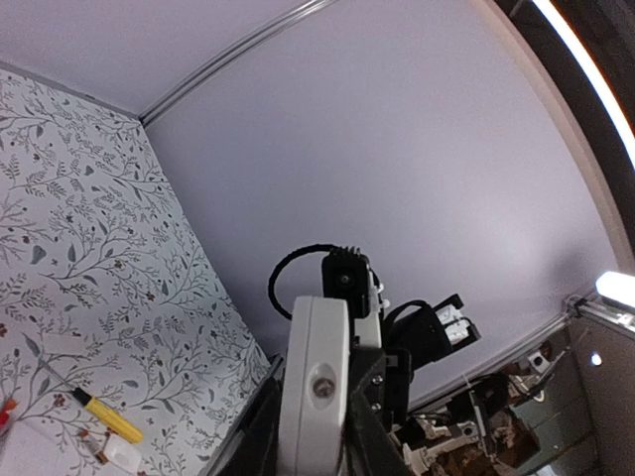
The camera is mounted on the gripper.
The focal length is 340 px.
| the surface at [28, 284] z-depth (cm) | 29.3 |
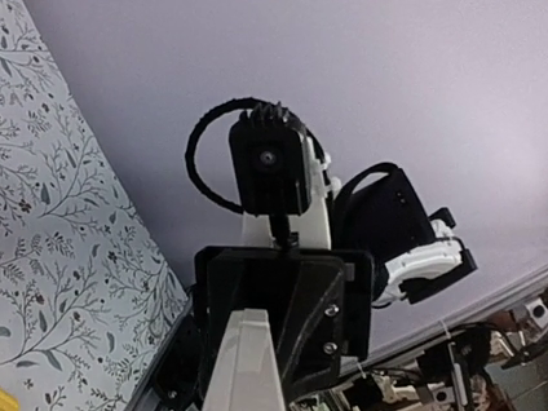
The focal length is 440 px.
| the surface at [442, 31] z-depth (cm) | 68.5 |
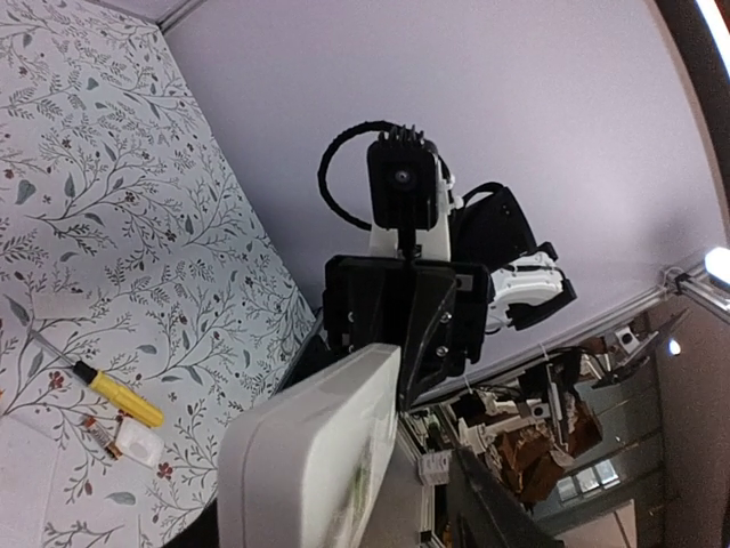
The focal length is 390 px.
| the surface at [232, 42] z-depth (cm) | 68.3 |
